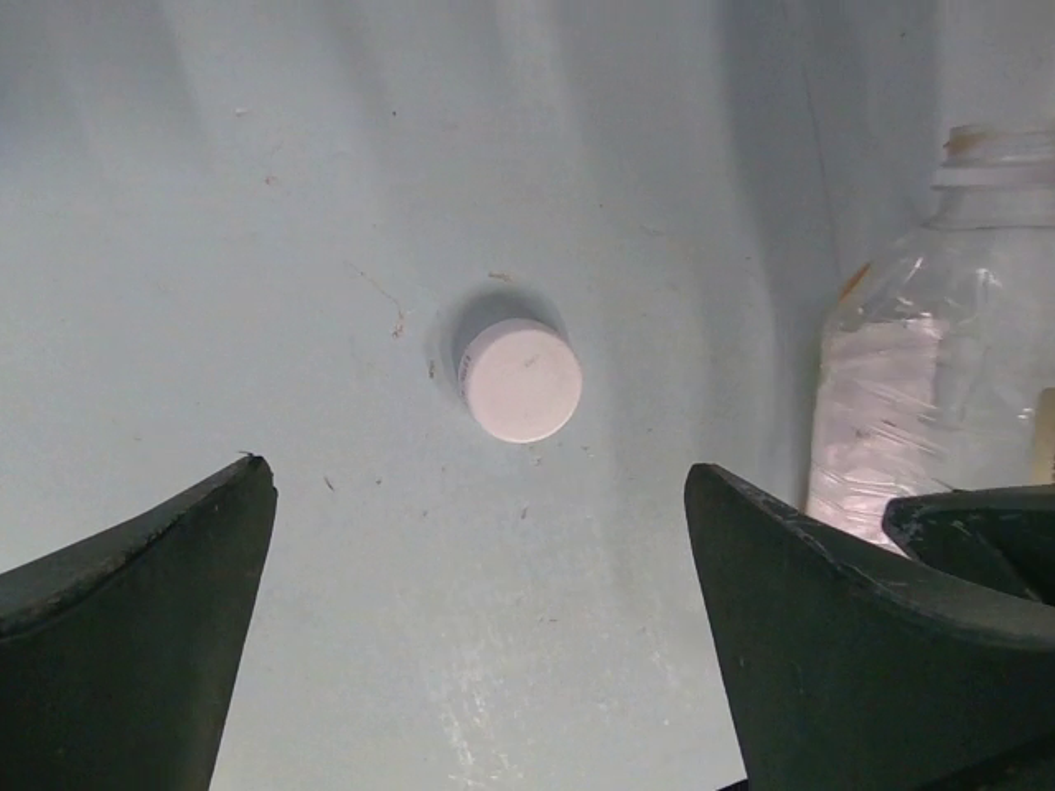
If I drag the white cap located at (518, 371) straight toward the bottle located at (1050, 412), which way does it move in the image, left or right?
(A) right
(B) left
A
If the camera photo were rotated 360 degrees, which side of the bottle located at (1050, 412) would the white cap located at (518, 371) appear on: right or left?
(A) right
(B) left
B
